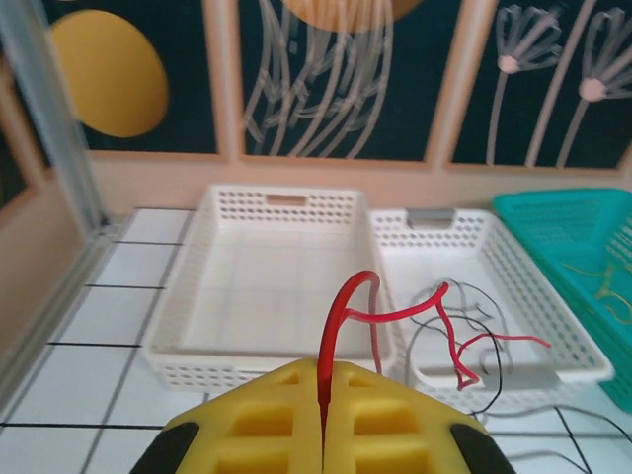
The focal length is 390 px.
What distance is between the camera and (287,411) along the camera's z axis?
71 millimetres

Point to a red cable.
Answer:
(348,306)

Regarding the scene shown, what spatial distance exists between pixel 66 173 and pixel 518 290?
714 millimetres

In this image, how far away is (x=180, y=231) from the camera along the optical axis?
663 mm

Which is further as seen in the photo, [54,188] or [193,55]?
[54,188]

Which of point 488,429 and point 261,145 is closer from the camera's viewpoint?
point 488,429

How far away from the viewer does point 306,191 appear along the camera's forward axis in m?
0.638

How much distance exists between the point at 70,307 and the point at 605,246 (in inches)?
33.27

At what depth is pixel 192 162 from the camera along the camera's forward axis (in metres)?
0.658

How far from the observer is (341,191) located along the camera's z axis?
2.089 feet

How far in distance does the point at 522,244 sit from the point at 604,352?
16.5 centimetres

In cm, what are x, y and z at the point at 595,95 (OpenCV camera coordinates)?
(44.1, -22.5, 60.4)

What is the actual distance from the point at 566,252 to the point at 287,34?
0.578m

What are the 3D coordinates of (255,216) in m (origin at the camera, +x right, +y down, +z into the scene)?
(-0.100, -0.038, 0.663)

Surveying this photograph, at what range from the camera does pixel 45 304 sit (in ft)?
1.744

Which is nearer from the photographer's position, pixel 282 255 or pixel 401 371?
pixel 401 371

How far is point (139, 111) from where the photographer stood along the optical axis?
60.3 centimetres

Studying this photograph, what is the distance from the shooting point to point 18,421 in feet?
1.314
